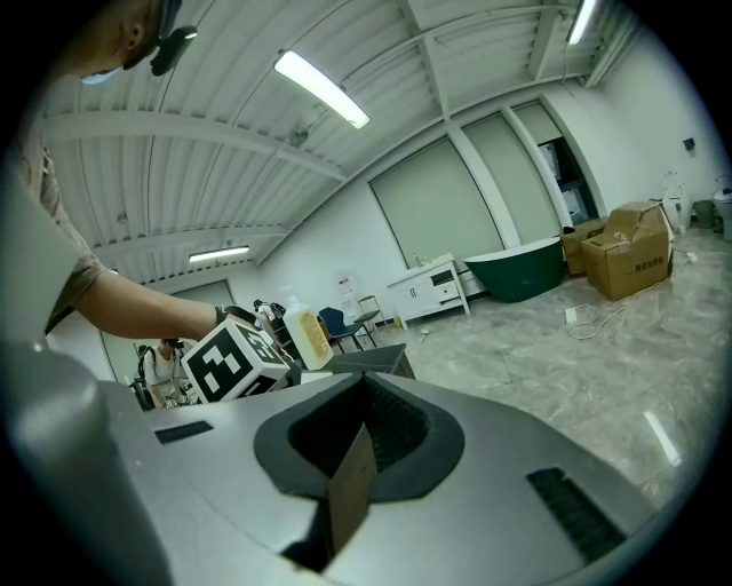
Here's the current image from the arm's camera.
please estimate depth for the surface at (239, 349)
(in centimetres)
13.0 cm.

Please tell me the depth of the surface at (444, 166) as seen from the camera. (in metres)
2.252 m.

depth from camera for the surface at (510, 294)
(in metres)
1.728 m.

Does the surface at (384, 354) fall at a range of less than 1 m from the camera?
Yep.

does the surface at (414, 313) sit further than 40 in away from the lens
Yep.

